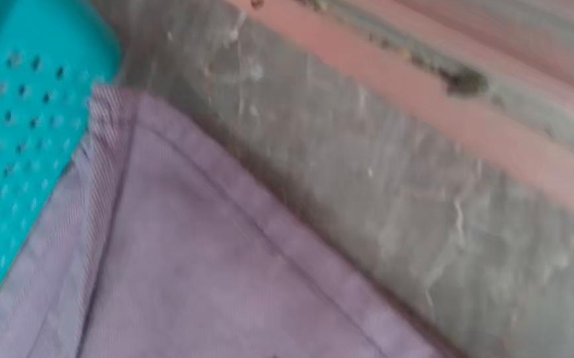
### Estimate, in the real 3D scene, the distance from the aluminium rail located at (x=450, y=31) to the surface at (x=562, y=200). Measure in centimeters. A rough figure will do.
7

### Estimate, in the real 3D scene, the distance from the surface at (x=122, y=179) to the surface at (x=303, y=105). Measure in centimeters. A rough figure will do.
9

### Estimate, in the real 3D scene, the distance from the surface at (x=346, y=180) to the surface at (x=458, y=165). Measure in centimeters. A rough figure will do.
4

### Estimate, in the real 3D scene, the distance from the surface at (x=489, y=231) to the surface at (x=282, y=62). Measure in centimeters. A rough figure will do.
9

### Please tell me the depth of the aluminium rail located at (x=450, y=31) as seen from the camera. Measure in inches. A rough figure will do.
7

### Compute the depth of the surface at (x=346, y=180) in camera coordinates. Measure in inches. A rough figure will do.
7

